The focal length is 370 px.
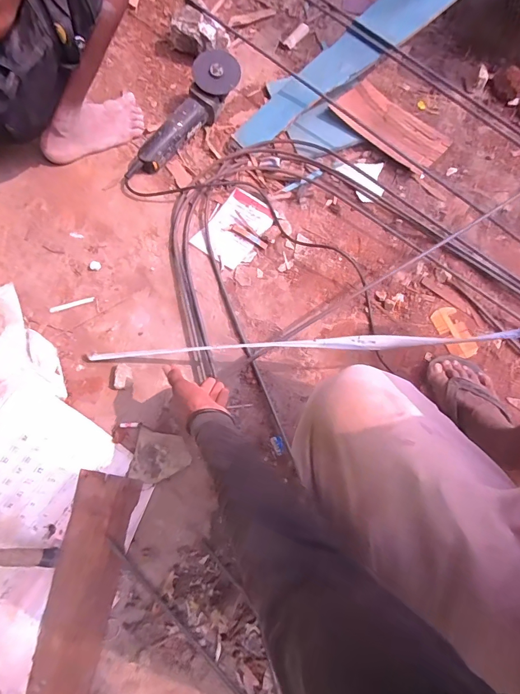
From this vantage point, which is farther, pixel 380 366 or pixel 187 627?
pixel 380 366

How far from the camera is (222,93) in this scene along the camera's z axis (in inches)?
30.30

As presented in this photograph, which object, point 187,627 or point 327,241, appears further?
point 327,241

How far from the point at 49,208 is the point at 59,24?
32.2 centimetres

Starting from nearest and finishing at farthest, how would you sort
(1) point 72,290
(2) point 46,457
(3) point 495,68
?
(2) point 46,457 < (1) point 72,290 < (3) point 495,68

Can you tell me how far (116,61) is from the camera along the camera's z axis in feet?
2.940

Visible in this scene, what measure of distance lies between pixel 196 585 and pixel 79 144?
86.5 cm

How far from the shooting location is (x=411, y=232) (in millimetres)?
764

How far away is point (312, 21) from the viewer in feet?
2.919

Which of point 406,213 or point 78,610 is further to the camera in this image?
point 406,213

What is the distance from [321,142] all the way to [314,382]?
53.2 cm

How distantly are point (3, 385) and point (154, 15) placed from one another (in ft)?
3.137

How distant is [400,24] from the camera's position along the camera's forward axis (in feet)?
2.503

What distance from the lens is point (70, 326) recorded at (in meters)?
0.706

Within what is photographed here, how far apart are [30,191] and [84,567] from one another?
723mm

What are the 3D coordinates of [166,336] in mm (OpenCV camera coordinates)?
(-178, -20, 700)

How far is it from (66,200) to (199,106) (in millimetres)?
342

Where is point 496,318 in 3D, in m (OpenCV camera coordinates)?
(0.451, -0.055, 0.704)

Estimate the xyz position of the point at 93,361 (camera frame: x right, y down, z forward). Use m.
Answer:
(-0.305, 0.026, 0.676)

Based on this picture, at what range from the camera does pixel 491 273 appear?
0.724 m

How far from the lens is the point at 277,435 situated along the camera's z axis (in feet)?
2.112

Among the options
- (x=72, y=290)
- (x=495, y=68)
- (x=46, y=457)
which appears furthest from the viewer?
(x=495, y=68)

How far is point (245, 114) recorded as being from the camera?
0.847 meters
